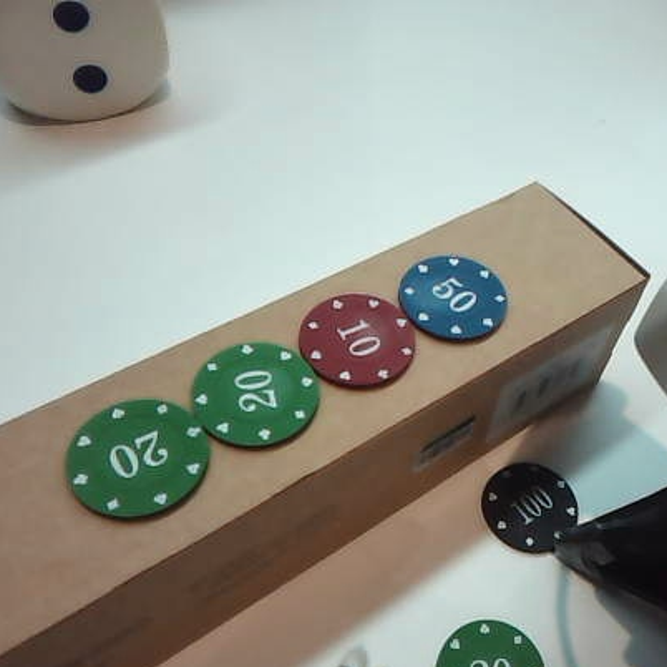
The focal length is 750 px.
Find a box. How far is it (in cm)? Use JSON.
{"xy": [5, 555], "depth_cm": 19.9}
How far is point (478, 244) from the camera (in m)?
0.285
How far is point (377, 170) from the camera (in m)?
0.400
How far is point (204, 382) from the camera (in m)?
0.233
